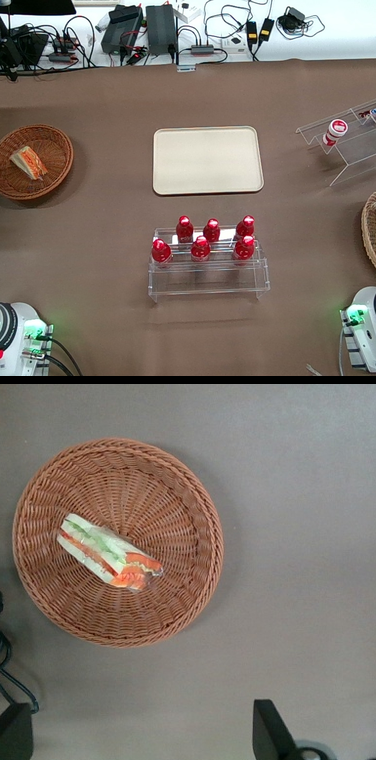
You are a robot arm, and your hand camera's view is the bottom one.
Ignore everything else; how wide is the basket @ column 175, row 493? -> about 29.1 cm
